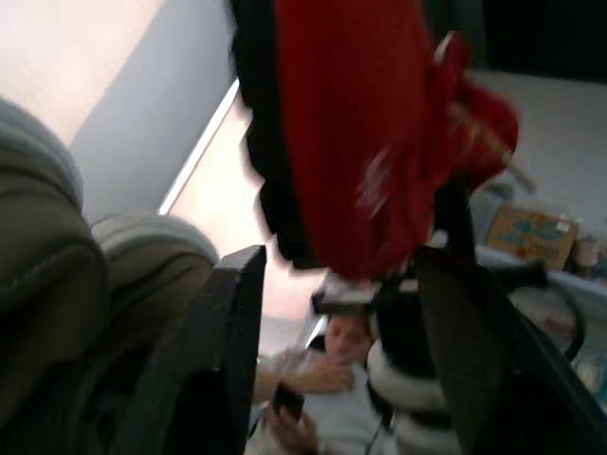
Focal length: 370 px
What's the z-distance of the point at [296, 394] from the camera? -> around 873 mm
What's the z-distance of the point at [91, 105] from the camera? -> around 845 mm
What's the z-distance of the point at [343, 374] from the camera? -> around 899 mm
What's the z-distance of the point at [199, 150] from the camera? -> around 1033 mm
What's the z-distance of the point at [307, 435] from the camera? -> around 863 mm
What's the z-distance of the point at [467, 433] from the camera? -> around 73 mm
